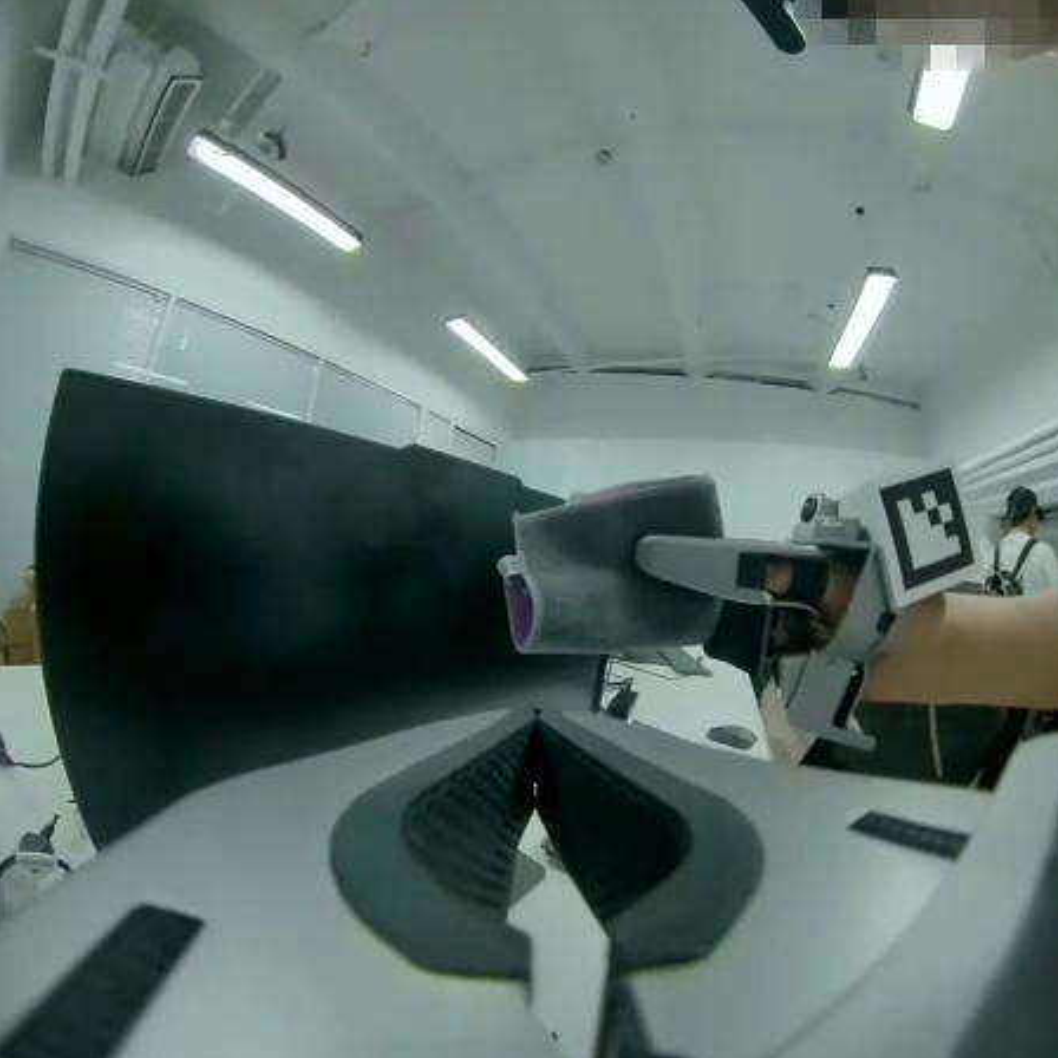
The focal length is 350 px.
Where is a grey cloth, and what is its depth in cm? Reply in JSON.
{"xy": [579, 593], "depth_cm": 20.1}
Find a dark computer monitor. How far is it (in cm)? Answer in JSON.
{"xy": [258, 589], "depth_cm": 17.5}
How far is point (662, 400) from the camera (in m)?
4.133
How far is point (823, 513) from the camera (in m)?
0.182
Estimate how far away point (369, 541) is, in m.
0.229
